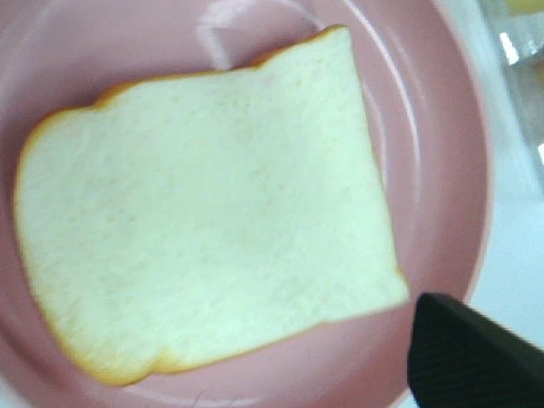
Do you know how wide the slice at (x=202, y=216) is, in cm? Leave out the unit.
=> 12.9
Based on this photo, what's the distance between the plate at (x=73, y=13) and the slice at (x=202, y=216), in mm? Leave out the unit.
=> 82
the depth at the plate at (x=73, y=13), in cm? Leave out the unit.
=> 19.8
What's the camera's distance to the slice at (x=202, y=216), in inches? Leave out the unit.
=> 7.8
